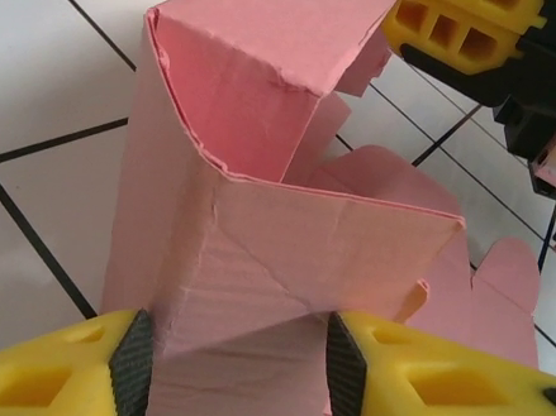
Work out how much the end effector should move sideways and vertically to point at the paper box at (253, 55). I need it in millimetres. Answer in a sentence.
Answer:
I'd say 2 millimetres right and 48 millimetres up.
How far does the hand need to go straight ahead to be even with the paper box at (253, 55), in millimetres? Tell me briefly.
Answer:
19 millimetres along the approach axis.
